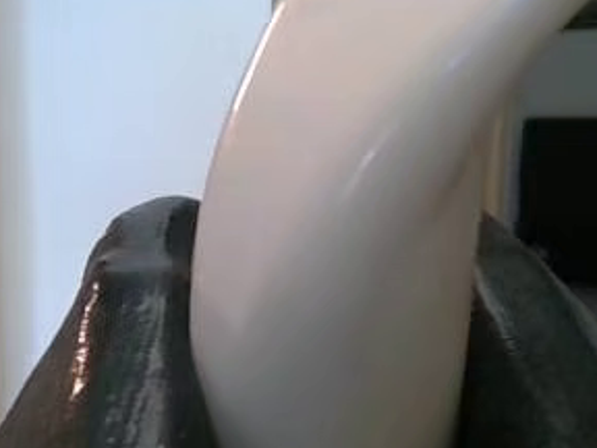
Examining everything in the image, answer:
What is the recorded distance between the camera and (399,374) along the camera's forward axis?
2.37 inches

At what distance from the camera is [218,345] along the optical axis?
0.060 m

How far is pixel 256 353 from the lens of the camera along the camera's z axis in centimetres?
5.8

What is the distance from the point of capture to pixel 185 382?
61 millimetres

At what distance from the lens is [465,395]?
0.070 metres

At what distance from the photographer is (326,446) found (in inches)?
2.36

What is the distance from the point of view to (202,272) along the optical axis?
6.1cm
